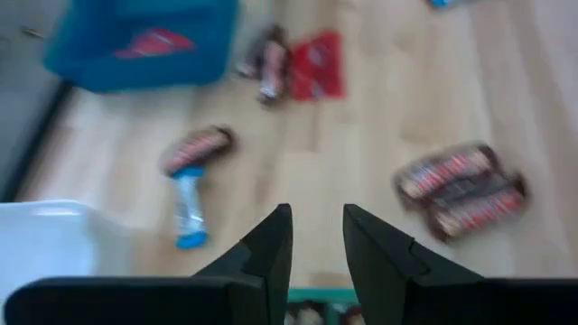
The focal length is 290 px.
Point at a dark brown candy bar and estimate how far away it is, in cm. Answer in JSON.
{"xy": [468, 162], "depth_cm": 27.1}
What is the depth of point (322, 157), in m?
0.33
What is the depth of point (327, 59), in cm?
37.5
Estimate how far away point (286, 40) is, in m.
0.41
